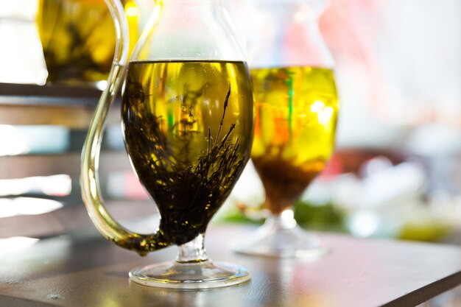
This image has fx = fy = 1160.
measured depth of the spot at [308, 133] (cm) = 70
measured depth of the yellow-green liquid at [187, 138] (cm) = 58
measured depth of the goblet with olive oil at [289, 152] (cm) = 70
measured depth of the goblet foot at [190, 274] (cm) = 59
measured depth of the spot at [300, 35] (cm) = 73
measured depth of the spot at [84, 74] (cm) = 72
